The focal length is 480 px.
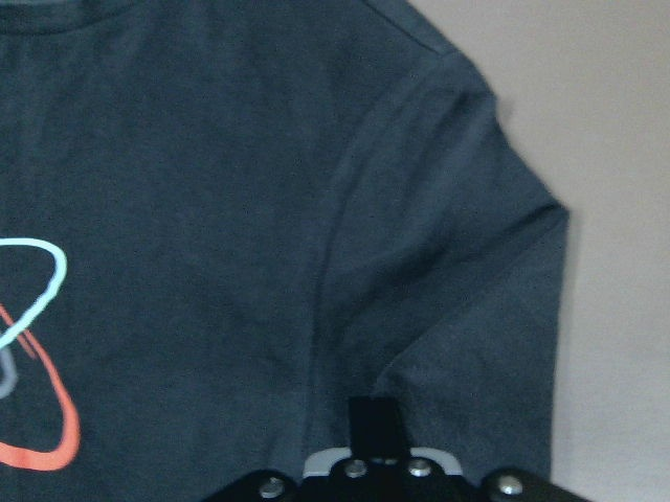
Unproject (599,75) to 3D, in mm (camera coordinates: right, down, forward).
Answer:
(118, -78, 216)

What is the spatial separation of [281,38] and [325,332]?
0.13 meters

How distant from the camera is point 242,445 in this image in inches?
7.57

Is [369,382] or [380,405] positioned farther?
[369,382]

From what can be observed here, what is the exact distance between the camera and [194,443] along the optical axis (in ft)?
0.64

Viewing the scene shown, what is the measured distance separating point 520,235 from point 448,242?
2.9cm

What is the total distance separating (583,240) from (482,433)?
89 mm

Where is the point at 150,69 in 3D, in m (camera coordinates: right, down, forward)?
(-0.085, -0.082, 0.220)

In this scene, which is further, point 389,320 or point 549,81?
point 549,81

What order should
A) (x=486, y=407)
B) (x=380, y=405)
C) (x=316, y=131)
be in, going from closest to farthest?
(x=380, y=405) < (x=486, y=407) < (x=316, y=131)

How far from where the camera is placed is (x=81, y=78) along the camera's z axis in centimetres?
22.2

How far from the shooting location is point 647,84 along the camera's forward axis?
0.21 m

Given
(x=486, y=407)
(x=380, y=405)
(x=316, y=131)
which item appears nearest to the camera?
(x=380, y=405)

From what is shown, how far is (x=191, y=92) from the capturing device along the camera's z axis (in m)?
0.22

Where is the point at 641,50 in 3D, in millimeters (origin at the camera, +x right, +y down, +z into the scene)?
(138, -90, 218)

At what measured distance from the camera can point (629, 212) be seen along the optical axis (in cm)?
20.1

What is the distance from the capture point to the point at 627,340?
0.623 ft

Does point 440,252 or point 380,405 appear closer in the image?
point 380,405

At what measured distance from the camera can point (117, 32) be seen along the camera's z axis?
0.22 meters

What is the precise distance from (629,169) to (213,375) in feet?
0.64

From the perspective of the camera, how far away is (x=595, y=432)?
184 mm

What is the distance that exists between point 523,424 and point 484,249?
6.9 cm

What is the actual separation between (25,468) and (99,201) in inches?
4.53
